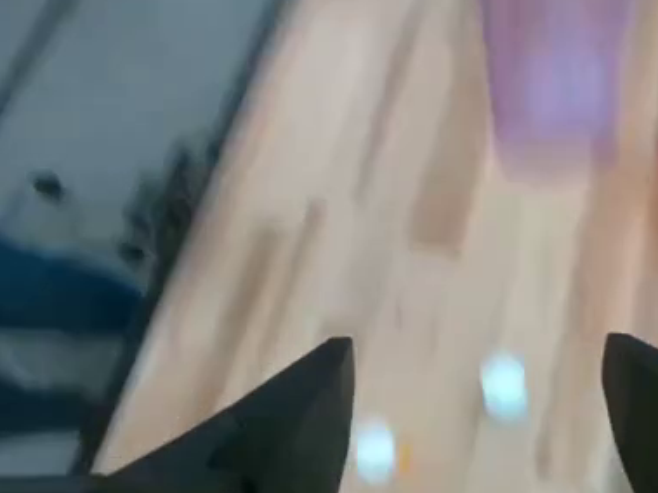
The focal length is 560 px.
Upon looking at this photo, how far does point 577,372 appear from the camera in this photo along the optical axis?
0.370 m

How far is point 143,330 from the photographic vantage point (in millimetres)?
491

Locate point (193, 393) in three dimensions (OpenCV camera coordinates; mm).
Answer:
(-104, 115, 455)

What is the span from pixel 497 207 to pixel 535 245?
45mm

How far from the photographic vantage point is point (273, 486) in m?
0.067

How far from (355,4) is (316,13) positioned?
0.133 feet

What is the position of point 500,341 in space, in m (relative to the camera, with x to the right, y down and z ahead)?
(0.127, 0.070, 0.396)

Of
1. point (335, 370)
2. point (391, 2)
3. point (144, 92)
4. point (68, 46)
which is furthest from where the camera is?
point (68, 46)

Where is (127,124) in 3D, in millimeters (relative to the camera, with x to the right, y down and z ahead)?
(-613, -378, 1850)

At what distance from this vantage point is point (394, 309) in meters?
0.431

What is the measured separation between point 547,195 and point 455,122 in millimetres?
107

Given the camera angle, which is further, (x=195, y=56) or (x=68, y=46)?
(x=68, y=46)

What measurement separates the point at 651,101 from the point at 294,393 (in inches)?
18.64

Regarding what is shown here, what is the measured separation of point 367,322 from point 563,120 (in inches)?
9.36

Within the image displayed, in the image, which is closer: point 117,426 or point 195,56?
point 117,426

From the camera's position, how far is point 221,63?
1.845 meters

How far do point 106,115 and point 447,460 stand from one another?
1.789 m

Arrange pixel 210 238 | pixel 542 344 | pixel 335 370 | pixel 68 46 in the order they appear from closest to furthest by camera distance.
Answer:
1. pixel 335 370
2. pixel 542 344
3. pixel 210 238
4. pixel 68 46

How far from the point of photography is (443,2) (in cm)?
54.5

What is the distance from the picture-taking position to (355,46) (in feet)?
1.816

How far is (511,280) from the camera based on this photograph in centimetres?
41.2

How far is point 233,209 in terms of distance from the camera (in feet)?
1.689

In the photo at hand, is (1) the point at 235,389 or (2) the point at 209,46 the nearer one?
(1) the point at 235,389
